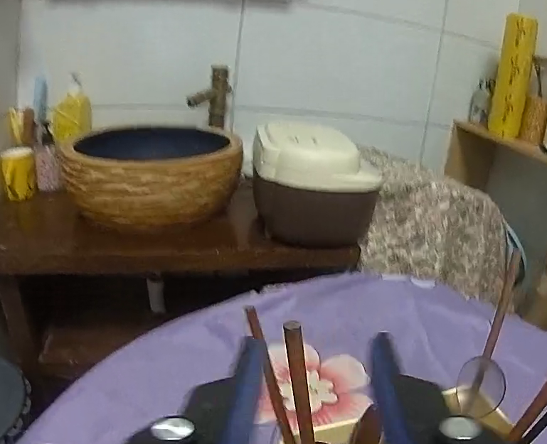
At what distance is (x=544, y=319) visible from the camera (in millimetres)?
1053

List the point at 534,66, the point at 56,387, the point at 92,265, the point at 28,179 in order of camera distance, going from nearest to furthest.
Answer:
the point at 92,265 → the point at 56,387 → the point at 28,179 → the point at 534,66

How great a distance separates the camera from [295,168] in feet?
2.381

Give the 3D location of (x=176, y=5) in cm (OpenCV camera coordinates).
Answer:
(-25.6, -55.0, 99.9)

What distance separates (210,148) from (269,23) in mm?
389

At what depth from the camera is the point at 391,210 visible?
2.948 ft

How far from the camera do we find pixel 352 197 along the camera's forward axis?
752mm

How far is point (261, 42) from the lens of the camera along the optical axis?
108.4cm

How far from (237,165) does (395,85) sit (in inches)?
24.53

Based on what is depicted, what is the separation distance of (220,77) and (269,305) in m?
0.649

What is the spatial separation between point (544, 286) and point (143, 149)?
1133 mm

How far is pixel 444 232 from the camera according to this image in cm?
83.2

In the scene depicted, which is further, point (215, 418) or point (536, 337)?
point (536, 337)

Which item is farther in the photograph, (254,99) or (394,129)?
(394,129)

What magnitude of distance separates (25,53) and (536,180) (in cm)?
150.2

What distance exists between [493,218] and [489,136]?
13.95 inches

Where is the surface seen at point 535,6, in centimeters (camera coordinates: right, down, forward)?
(82.1, -71.2, 109.7)

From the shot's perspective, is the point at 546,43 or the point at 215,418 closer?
the point at 215,418

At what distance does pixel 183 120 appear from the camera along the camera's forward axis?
112.3 cm

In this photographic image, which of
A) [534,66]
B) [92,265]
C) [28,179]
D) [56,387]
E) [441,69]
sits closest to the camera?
[92,265]

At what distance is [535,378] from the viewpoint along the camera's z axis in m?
0.465

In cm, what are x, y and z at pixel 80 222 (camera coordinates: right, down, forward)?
(-38.9, -0.1, 82.0)

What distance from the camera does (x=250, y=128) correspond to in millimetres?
1175
